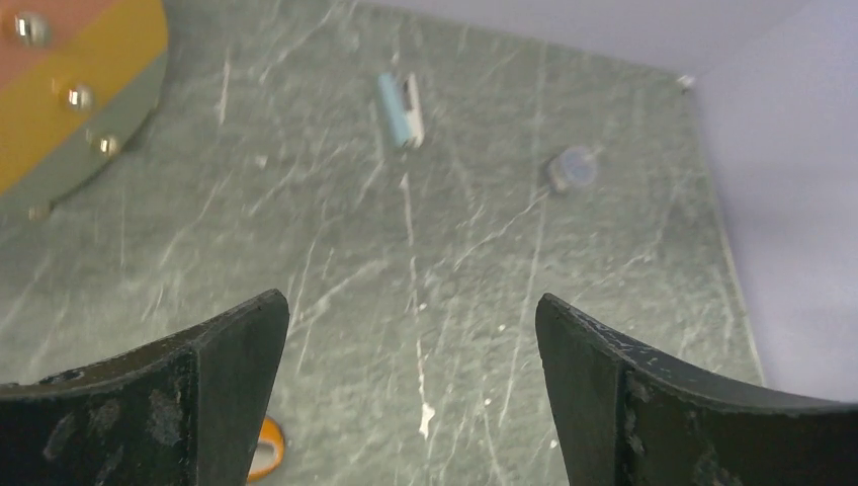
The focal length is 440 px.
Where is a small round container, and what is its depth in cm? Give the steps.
Position in the image: (570, 169)
Edge pixels: (548, 177), (595, 161)
Size in pixels = sqrt((595 - 548)^2 + (177 - 161)^2) = 50 px
Real size: about 7.2 cm
Distance = focal length * real size / size in pixels = 440 * 7.2 / 50 = 63.4 cm
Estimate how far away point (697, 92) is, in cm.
89.5
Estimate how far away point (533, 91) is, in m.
0.712
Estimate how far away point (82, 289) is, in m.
0.420
